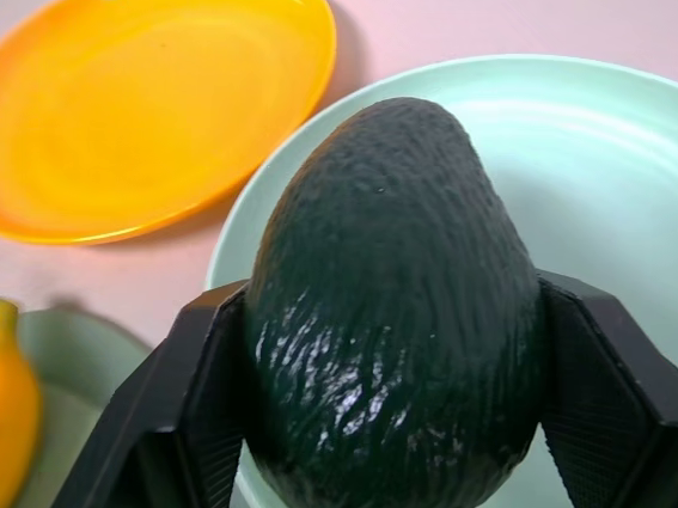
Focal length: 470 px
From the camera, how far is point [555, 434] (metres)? Approximately 0.080 metres.
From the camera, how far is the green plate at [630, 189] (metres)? Approximately 0.163 metres.
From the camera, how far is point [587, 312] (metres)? Approximately 0.072 metres.
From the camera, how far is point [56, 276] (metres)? Approximately 0.197 metres.
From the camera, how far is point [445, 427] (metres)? Approximately 0.064 metres.
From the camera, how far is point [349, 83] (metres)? Approximately 0.222 metres.
